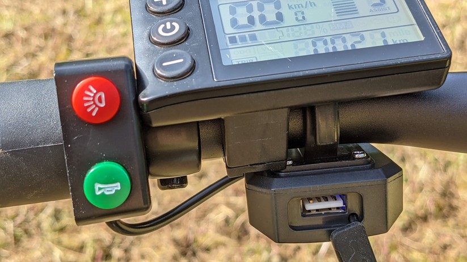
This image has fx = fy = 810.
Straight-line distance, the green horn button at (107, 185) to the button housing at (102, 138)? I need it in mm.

13

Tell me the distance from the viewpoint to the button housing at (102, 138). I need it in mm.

226

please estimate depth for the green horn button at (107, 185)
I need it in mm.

227

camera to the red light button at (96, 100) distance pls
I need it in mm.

223

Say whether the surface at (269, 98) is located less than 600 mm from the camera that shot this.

Yes

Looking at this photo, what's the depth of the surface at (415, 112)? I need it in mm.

253

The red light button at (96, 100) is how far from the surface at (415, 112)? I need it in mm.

100

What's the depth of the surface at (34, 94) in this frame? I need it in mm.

238

